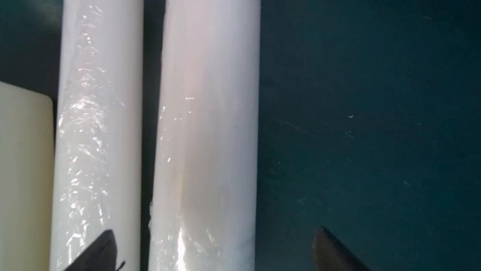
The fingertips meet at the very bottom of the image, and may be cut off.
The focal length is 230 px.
Give the fingertip-relative position of the whitish plastic wrap roll at (201, 265), gripper frame.
0.005 m to the left / 0.035 m down / 0.016 m forward
